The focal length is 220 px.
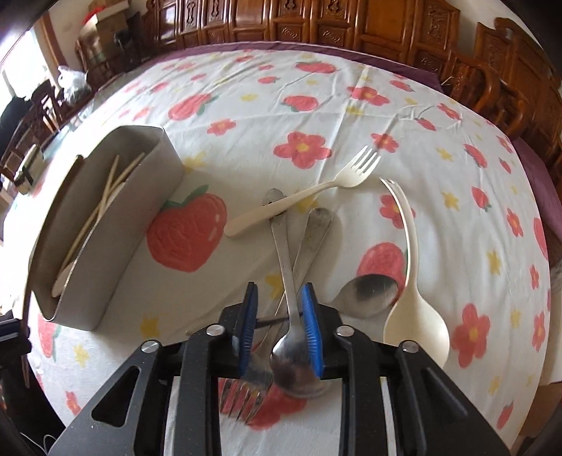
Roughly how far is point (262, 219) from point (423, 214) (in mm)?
146

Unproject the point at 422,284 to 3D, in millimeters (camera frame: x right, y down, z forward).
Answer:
(112, 38, 141)

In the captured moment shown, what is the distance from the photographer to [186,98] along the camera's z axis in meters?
0.289

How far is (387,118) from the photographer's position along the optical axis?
9.16 inches

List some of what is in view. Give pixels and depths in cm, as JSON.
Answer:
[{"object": "cream ladle-shaped spoon", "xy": [415, 316], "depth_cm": 12.7}, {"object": "steel fork", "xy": [246, 396], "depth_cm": 11.5}, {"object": "steel spoon", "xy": [286, 267], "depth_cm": 15.4}, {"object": "cream plastic fork", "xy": [309, 191], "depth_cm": 18.0}]

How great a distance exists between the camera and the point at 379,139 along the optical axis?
0.696 ft

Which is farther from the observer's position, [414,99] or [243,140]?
[414,99]

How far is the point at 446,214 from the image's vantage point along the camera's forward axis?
0.166 m

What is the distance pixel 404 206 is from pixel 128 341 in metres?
0.258

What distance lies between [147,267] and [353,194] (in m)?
0.189

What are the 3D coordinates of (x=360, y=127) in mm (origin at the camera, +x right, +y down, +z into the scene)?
(96, -130, 222)

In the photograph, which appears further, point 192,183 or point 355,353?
point 192,183

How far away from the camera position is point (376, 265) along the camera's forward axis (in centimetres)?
15.1

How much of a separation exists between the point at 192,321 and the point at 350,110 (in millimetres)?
293

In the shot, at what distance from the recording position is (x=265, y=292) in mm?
148

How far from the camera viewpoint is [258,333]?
134mm

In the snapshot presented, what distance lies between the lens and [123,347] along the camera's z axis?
0.422 ft

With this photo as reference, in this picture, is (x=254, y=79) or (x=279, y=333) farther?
(x=254, y=79)
